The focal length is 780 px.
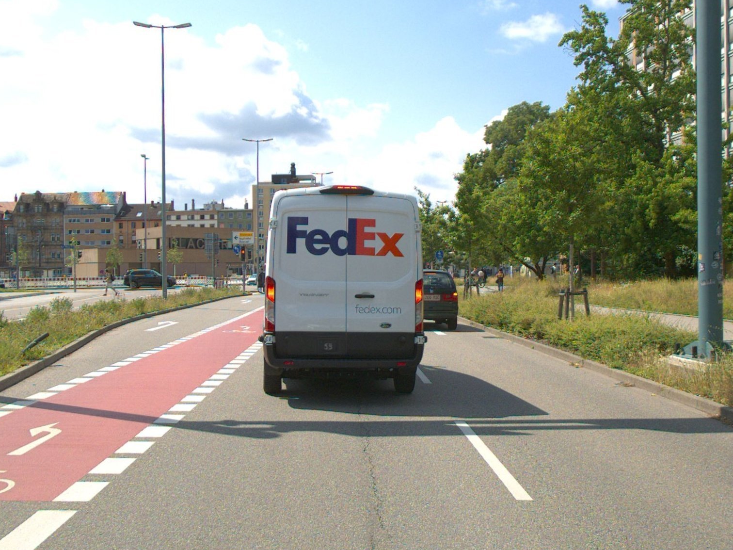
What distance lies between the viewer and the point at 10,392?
9.97 meters

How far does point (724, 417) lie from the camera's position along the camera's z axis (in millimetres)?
8652

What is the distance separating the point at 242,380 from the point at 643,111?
126 feet

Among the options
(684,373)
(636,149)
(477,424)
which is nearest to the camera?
(477,424)

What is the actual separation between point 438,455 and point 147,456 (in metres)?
2.44

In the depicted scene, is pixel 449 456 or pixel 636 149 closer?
pixel 449 456

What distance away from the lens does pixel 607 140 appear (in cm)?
4032

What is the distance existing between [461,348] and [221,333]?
6.92m

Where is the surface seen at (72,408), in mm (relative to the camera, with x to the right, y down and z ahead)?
(-3325, 1437, 8870)

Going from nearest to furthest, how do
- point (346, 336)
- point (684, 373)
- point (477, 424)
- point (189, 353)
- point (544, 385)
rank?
point (477, 424)
point (346, 336)
point (684, 373)
point (544, 385)
point (189, 353)

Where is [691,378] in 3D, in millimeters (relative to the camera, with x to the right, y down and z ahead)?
(4232, 1286, 10176)

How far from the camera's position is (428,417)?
341 inches

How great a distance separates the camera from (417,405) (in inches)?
366

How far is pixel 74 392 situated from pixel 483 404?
17.0 ft

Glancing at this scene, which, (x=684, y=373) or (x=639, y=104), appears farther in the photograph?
(x=639, y=104)

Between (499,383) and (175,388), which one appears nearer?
(175,388)

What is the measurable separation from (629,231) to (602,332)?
2601 centimetres

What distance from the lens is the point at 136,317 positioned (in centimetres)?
2542

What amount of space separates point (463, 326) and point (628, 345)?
1167 centimetres

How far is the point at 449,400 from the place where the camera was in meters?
9.75

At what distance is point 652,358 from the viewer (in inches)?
463

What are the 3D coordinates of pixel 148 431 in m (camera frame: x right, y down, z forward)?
(-2.13, 1.45, 7.65)

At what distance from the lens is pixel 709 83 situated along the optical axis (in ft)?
36.3
